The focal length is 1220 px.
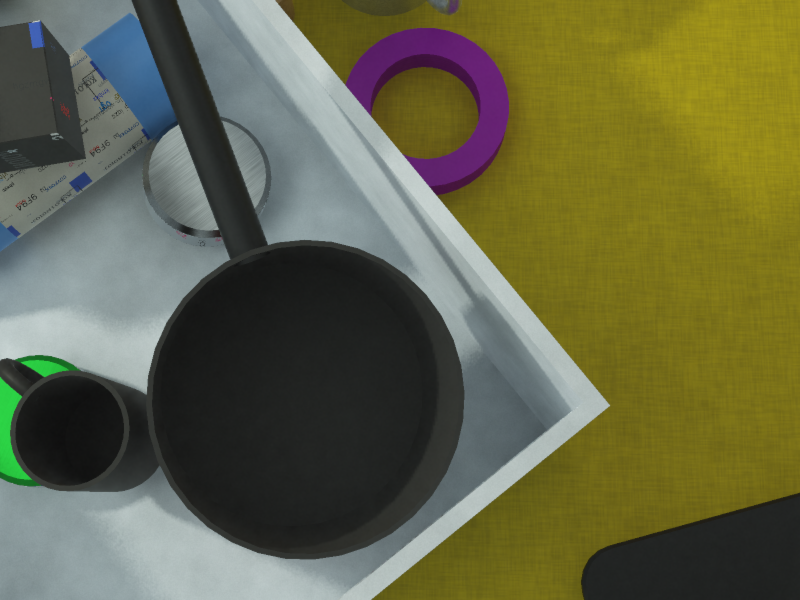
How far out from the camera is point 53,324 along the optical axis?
32.86 inches

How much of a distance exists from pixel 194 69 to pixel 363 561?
347 millimetres

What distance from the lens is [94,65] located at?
79.1 centimetres

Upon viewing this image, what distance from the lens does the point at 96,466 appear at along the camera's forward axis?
0.777m

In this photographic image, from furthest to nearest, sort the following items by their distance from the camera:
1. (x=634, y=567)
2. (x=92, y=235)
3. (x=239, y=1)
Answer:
(x=92, y=235)
(x=634, y=567)
(x=239, y=1)

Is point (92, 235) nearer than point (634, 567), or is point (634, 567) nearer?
point (634, 567)

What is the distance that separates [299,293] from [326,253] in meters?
0.066

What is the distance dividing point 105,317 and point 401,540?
0.824 ft

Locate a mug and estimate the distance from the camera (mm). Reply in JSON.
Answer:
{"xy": [79, 430], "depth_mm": 781}

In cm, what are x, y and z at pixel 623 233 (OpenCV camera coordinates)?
(15.5, -4.6, 84.9)

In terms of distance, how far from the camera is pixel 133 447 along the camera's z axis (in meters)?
0.701

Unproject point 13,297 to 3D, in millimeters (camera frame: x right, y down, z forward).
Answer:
(-265, -2, 838)

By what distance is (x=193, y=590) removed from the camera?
0.800 m

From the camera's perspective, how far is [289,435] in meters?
0.740

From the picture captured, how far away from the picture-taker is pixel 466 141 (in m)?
0.862

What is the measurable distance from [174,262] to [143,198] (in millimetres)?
51

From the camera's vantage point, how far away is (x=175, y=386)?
0.729m

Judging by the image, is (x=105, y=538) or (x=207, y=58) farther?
(x=207, y=58)
